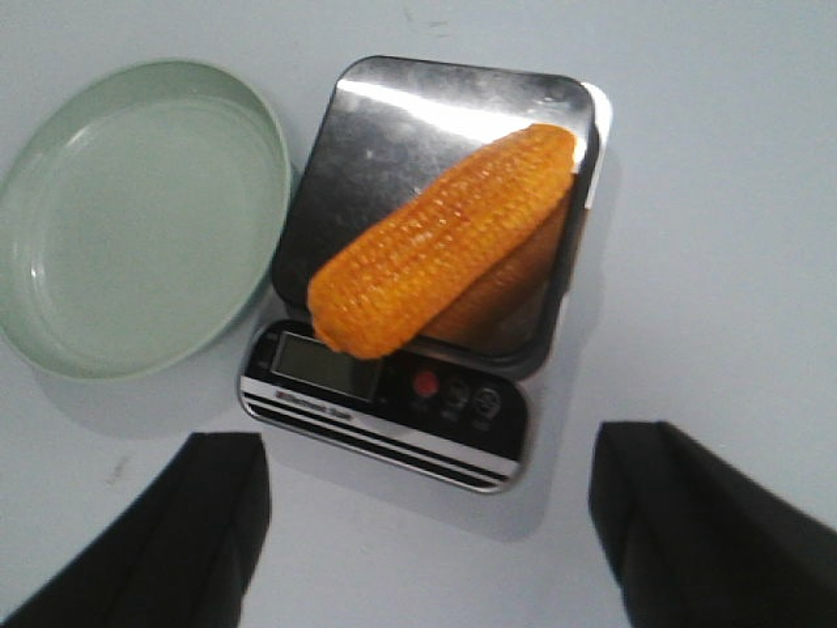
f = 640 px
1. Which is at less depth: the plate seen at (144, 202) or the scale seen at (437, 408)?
The scale
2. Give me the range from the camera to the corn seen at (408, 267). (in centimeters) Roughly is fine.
26 cm
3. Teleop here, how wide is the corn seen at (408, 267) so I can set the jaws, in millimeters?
43 mm
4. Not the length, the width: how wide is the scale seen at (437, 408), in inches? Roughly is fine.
6 in
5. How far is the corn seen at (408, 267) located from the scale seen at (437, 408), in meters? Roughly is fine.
0.07 m
